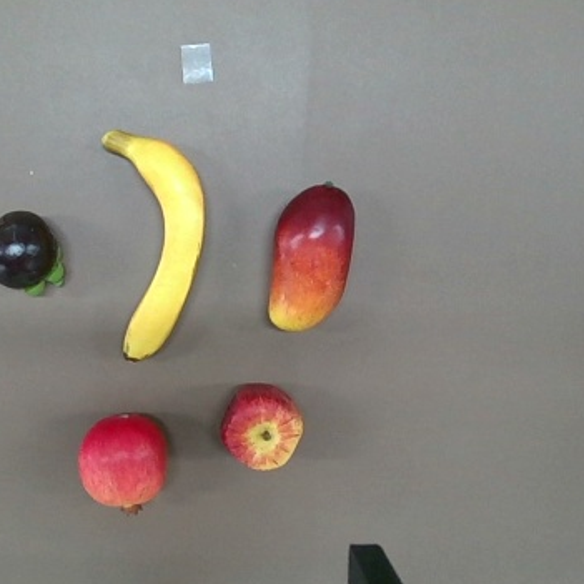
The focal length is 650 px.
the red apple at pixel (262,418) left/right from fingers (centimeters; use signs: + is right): +5.7
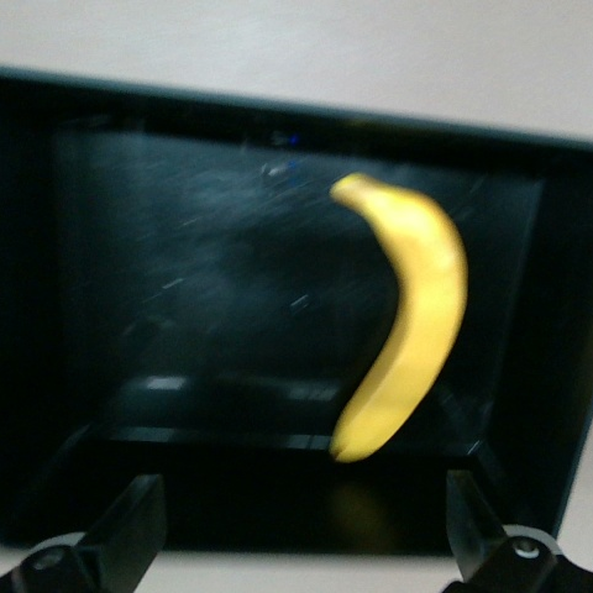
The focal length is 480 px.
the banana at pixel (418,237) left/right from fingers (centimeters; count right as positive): +5.7
